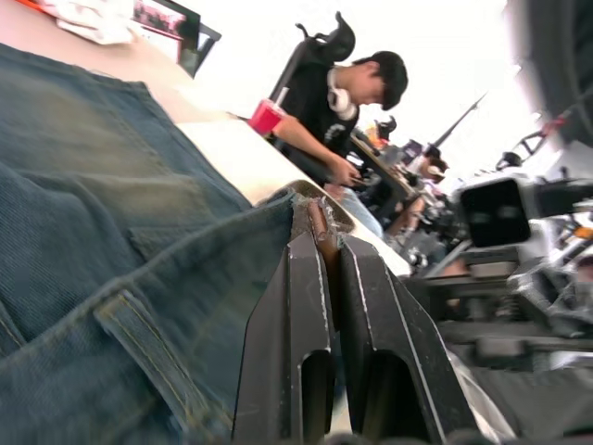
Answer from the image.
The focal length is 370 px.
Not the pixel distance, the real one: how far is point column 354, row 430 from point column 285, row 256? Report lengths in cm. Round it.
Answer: 4 cm
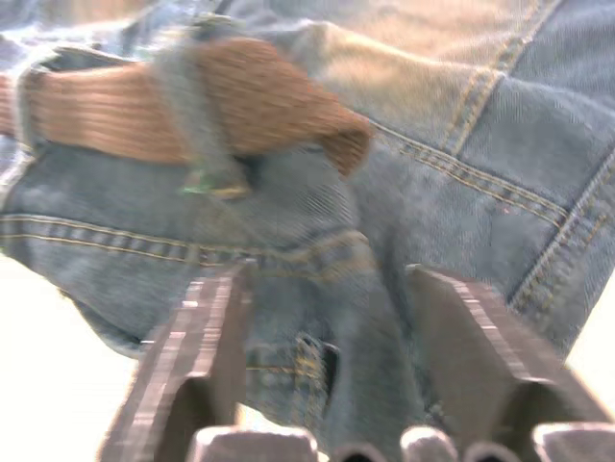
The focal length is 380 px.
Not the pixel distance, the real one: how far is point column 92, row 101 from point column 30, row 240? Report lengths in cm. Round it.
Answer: 6 cm
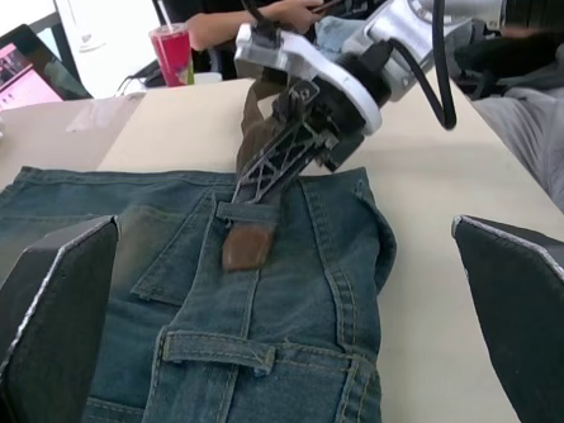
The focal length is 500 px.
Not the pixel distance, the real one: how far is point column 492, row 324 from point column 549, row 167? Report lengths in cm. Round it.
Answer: 84 cm
